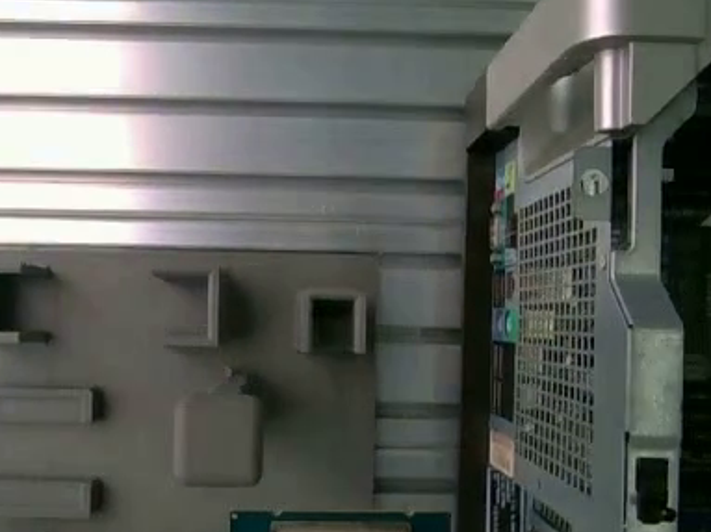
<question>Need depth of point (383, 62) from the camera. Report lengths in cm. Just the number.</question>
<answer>40.1</answer>
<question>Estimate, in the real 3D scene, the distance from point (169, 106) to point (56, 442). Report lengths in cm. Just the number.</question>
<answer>18.5</answer>
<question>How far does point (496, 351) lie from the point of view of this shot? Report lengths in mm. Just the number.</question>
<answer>368</answer>
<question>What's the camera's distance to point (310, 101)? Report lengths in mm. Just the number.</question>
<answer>396</answer>
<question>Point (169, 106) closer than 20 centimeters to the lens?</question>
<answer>no</answer>
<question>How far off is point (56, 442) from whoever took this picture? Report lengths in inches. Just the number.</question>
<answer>14.3</answer>
